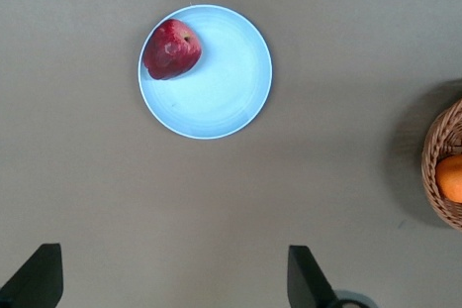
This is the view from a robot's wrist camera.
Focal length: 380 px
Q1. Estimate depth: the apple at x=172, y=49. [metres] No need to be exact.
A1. 0.52 meters

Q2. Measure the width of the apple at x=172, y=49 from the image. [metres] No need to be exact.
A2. 0.08 meters

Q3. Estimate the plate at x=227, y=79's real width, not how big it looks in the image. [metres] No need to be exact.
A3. 0.20 meters

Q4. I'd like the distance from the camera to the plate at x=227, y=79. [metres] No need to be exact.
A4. 0.59 meters

